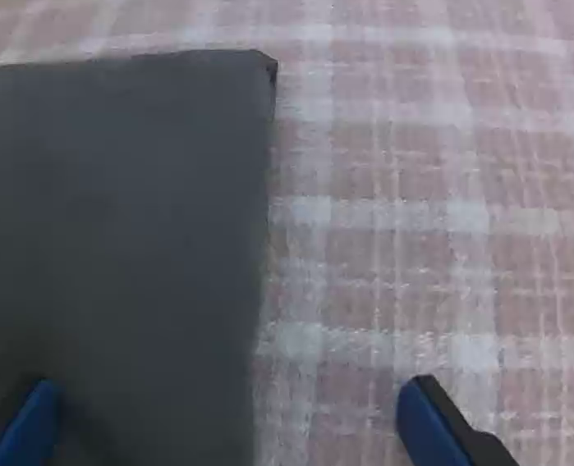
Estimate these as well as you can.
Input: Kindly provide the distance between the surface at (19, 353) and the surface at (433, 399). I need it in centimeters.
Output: They're about 10.2 centimeters apart.
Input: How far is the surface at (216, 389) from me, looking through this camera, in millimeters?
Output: 112 millimeters from the camera.
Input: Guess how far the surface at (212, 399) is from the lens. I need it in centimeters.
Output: 11.0 centimeters, roughly.
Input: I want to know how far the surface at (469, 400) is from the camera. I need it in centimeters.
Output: That's 11.6 centimeters.
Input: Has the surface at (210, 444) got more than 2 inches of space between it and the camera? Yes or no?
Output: yes
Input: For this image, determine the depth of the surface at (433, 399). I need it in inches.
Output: Around 3.9 inches.
